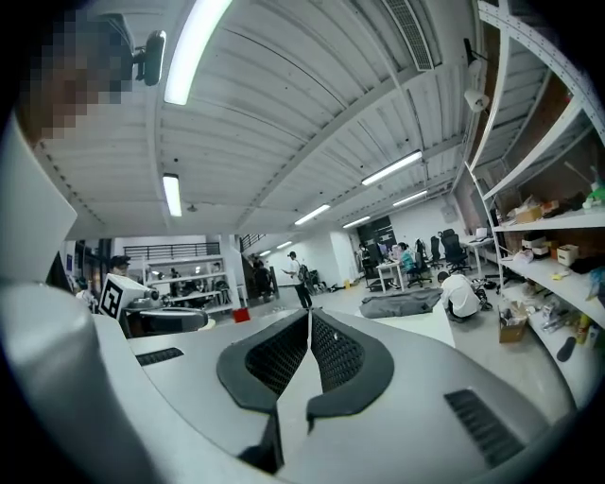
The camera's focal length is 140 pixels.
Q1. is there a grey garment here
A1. yes

